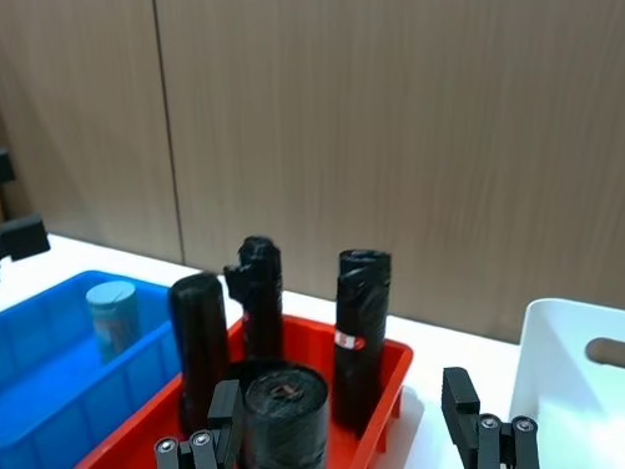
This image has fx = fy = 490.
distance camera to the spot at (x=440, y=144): 20.9in
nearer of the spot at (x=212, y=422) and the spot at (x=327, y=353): the spot at (x=212, y=422)
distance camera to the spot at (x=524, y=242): 20.8in
